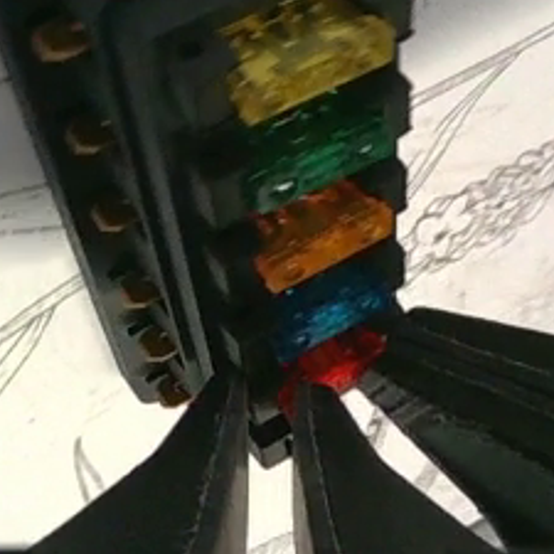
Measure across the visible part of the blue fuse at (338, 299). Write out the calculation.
Actual span ≈ 1.7 cm
Edge pixels: (275, 333), (379, 278)
Span in pixels = √((379 − 275)² + (333 − 278)²) = 118 px
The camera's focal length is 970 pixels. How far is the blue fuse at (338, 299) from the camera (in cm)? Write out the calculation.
Distance from the camera = focal length × actual span ÷ span in pixels = 970 × 1.7 ÷ 118 = 14.0 cm
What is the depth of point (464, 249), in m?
0.223
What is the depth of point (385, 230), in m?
0.127
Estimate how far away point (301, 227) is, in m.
0.123
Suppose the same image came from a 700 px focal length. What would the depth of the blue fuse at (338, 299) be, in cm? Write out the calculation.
Distance from the camera = focal length × actual span ÷ span in pixels = 700 × 1.7 ÷ 118 = 10.1 cm
